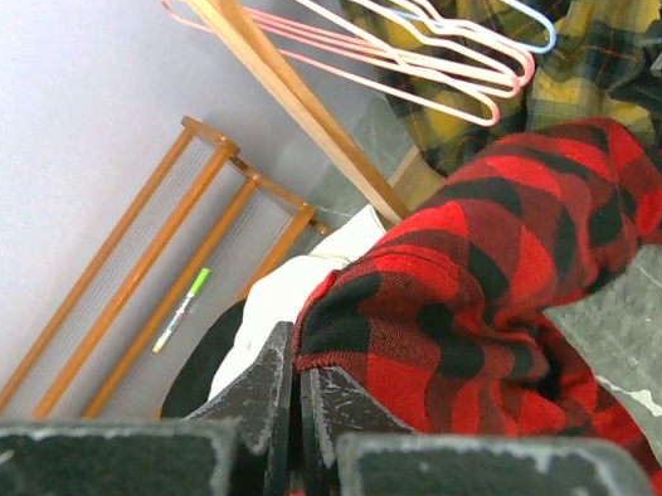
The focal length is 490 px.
Prompt: distance camera the green marker located at <181, 309>
In inches, please. Roughly is fine. Spell it out.
Response: Twenty-eight inches

Prompt: the depth at the spot at <470, 4> (inches)? Roughly is fine. Spell it out.
Response: Twenty-six inches

Prompt: Depth reading at the spot at <137, 156> (inches)? Roughly is fine. Spell it out.
Response: Twenty-four inches

Prompt: what depth is the spot at <575, 97> at
In inches, please. Roughly is fine. Spell it out.
Response: Twenty-two inches

Prompt: Q: distance between the spot at <205, 50> and the green marker located at <181, 309> (inches)? Roughly is fine. Spell it out.
Response: Fourteen inches

Prompt: Find the distance between the spot at <470, 4> and the spot at <137, 156>. In inches, please. Roughly is fine. Spell it out.
Response: Eighteen inches

Prompt: Range to the spot at <268, 370> (inches)? Roughly is fine. Spell it out.
Response: Four inches

